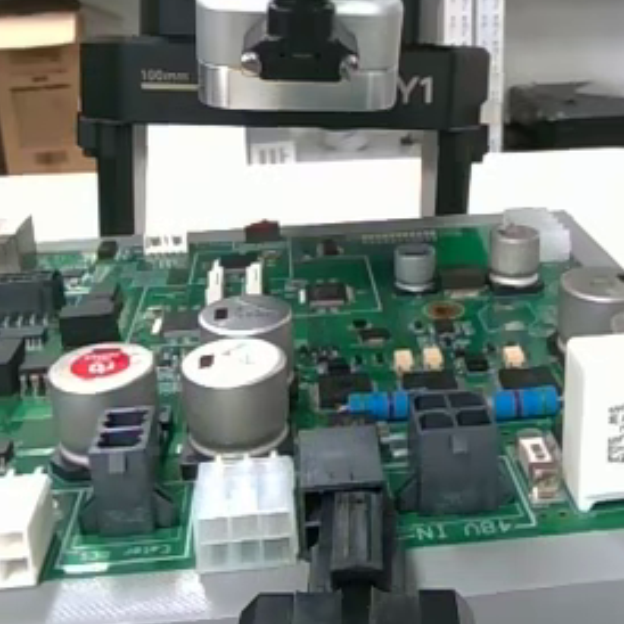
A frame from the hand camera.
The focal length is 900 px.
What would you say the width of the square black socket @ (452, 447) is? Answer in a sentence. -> The square black socket @ (452, 447) measures 14 mm across.
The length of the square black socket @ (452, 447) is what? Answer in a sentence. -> The longest side of the square black socket @ (452, 447) is approximately 20 mm.
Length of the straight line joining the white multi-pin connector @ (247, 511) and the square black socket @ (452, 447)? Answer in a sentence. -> The vector from the white multi-pin connector @ (247, 511) to the square black socket @ (452, 447) has a length of 34 mm.
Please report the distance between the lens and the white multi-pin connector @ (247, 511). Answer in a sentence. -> The estimated depth of the white multi-pin connector @ (247, 511) from the camera is 134 mm.
